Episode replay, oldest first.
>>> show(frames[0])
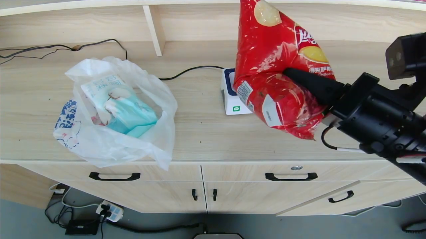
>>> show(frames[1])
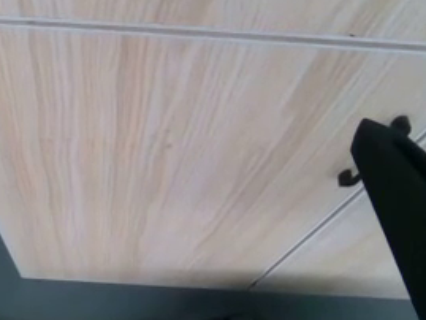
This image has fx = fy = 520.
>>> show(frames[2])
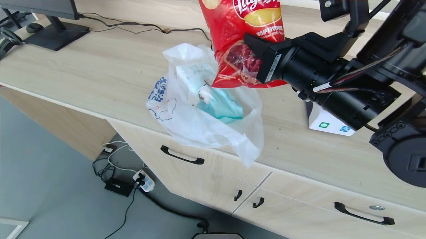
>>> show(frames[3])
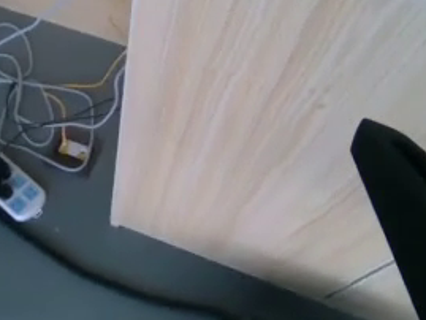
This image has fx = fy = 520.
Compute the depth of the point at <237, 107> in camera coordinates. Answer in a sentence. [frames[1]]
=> The depth is 419 millimeters.
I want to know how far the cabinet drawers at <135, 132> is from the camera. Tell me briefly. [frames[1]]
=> 444 millimeters, roughly.
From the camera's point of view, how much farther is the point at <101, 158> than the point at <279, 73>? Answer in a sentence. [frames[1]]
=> Depth difference is 100 millimeters.
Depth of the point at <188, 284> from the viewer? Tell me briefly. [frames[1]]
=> About 906 millimeters from the camera.
